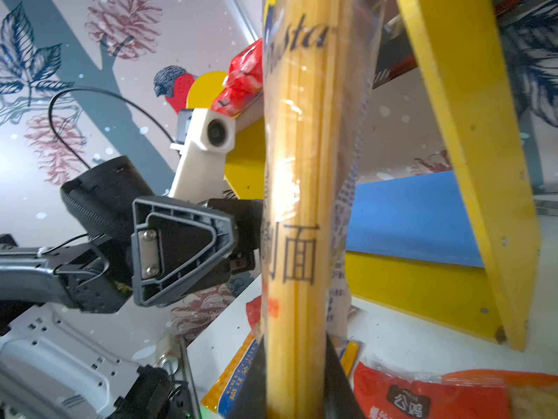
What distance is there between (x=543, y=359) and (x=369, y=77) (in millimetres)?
400

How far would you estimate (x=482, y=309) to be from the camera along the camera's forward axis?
32.3 centimetres

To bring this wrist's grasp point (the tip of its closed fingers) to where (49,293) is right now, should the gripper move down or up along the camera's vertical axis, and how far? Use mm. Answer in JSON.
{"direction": "down", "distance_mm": 38}

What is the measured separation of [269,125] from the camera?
6.7 centimetres

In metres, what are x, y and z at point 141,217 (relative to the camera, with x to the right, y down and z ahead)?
(-0.088, 0.004, 0.159)

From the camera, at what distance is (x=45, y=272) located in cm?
27.3

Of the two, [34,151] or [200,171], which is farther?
[34,151]

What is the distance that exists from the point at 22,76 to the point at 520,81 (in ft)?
3.531

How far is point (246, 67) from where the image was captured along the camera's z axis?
0.243m

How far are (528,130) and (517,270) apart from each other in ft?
1.065

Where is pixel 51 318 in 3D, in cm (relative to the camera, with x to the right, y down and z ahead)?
(-34.4, 15.4, 38.3)

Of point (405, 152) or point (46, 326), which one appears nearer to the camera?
point (46, 326)

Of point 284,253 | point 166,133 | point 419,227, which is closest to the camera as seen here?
point 284,253

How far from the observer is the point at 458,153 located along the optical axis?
199 millimetres

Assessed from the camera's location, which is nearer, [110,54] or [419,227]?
[419,227]

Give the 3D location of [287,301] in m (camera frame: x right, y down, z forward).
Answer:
(0.003, 0.022, 0.062)

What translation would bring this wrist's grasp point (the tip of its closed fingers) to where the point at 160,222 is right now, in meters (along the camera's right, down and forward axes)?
(-0.084, -0.042, 0.064)

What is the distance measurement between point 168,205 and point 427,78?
0.217 m

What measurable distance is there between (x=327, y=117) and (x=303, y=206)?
0.072 feet

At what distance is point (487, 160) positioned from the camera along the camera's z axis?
0.229 meters

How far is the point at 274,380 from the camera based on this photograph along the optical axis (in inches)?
2.48

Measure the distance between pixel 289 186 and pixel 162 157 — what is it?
2.546 ft

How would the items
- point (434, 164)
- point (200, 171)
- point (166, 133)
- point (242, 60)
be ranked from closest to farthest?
1. point (200, 171)
2. point (242, 60)
3. point (434, 164)
4. point (166, 133)

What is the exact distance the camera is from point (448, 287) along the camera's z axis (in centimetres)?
37.9

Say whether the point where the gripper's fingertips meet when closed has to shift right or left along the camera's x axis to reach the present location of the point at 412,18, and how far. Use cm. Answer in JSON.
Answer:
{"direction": "right", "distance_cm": 9.4}

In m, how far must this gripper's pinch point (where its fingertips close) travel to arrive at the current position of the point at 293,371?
0.036

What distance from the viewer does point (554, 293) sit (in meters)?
0.297
